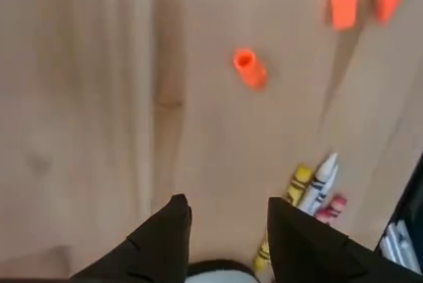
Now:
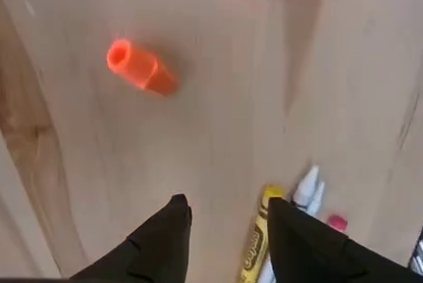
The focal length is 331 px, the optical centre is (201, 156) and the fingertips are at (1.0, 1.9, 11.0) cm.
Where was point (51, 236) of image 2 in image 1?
[156, 182]
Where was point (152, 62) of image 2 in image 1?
[262, 68]
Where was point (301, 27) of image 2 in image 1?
[344, 55]
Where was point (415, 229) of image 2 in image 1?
[387, 214]
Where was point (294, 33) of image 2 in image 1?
[340, 59]
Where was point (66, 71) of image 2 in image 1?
[205, 66]
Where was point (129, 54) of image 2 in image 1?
[254, 62]
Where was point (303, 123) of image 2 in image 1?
[333, 121]
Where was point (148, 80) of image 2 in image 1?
[257, 80]
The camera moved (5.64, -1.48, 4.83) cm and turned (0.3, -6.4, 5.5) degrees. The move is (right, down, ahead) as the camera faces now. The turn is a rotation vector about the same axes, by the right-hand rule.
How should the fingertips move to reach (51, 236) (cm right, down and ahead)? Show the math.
Match in image 1: (156, 182)
Lens distortion: small
Corrected for the turn = (156, 182) rotated by (-0.3, 6.4, -5.5) degrees = (196, 186)
Disparity in x = 196 - 51 = 145 px
Pixels from centre = 196 - 201 = -5 px
Depth = (focal length * move right - pixels from centre * move ahead) / disparity = (331 * 5.64 - (-5) * 4.83) / 145 = (1866.84 - (-24.15)) / 145 = 1890.99 / 145 = 13.0 cm
Right of the camera = (x - centre x) * depth / focal length = (51 - 201) * 13.0 / 331 = -5.9 cm
Down from the camera = (y - centre y) * depth / focal length = (236 - 156) * 13.0 / 331 = 3.1 cm
Offset = (right, down, depth) - fingertips = (-5.9, 3.1, 13.0) - (1.0, 1.9, 11.0) = (-6.9, 1.2, 2.0) cm
Would closing now pinch that exact spot? no
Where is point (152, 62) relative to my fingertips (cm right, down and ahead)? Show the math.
Match in image 1: (262, 68)
Lens distortion: small
Corrected for the turn = (262, 68) rotated by (-0.3, 6.4, -5.5) degrees = (292, 60)
Disparity in x = 292 - 152 = 140 px
Pixels from centre = 292 - 201 = 91 px
Depth = (focal length * move right - pixels from centre * move ahead) / disparity = (331 * 5.64 - 91 * 4.83) / 140 = (1866.84 - 439.53) / 140 = 1427.31 / 140 = 10.2 cm
Right of the camera = (x - centre x) * depth / focal length = (152 - 201) * 10.2 / 331 = -1.5 cm
Down from the camera = (y - centre y) * depth / focal length = (62 - 156) * 10.2 / 331 = -2.9 cm
Offset = (right, down, depth) - fingertips = (-1.5, -2.9, 10.2) - (1.0, 1.9, 11.0) = (-2.5, -4.8, -0.8) cm
Would closing now pinch that exact spot? no
